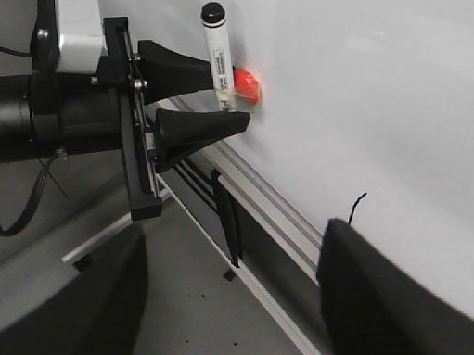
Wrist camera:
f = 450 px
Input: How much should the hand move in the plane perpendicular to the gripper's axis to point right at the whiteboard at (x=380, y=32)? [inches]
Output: Right by 2.6 in, up by 1.6 in.
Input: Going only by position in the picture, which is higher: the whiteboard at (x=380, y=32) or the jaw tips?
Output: The whiteboard at (x=380, y=32).
